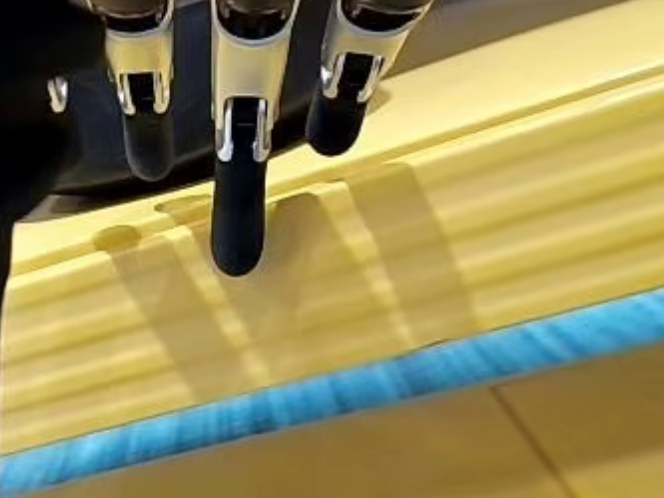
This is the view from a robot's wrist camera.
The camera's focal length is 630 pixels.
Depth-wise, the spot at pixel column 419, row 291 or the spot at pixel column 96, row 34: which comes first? The spot at pixel column 96, row 34.
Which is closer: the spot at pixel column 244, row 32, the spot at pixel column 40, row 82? The spot at pixel column 40, row 82.
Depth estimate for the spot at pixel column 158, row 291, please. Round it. ~7 inches.
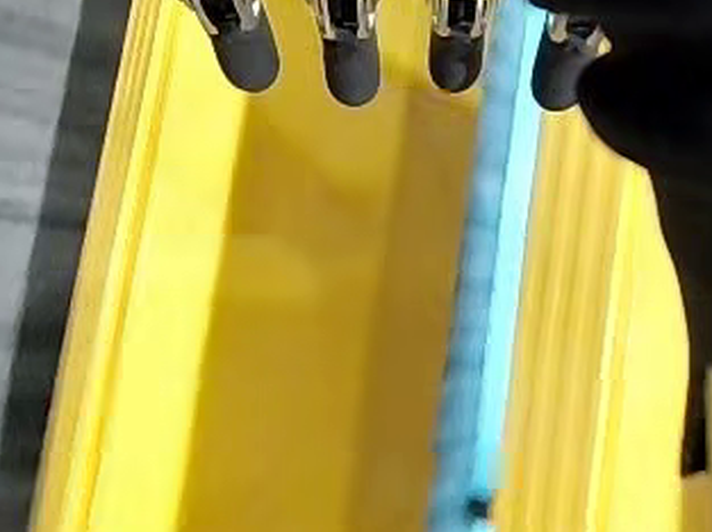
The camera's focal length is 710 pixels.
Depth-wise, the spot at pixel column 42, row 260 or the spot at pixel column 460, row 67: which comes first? The spot at pixel column 460, row 67.
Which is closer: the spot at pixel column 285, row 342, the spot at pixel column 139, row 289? The spot at pixel column 139, row 289.
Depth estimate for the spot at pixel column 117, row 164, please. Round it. ~22 inches.
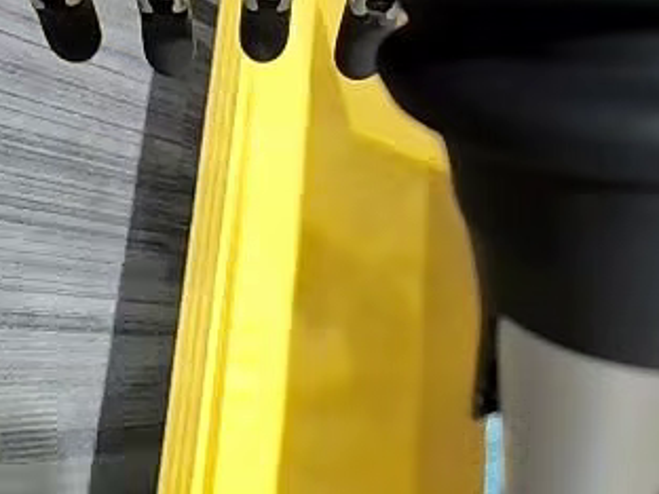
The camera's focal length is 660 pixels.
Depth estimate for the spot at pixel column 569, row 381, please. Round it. ~3 inches.
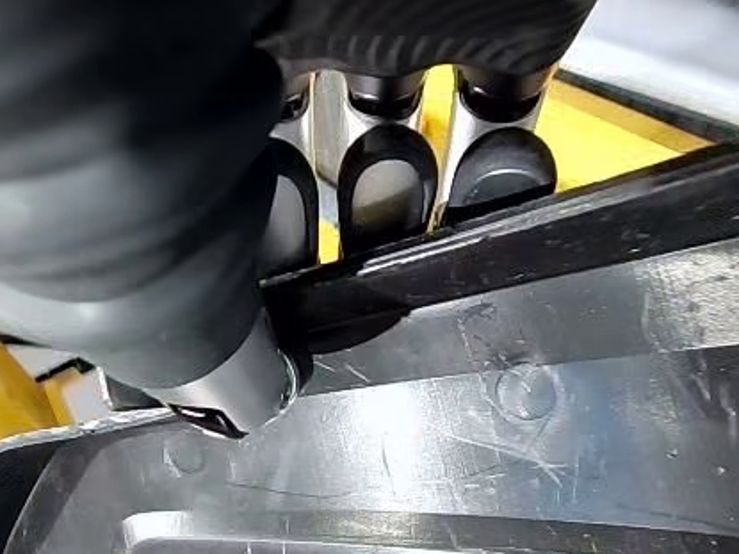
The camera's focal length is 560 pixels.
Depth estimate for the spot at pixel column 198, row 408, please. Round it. ~4 inches.
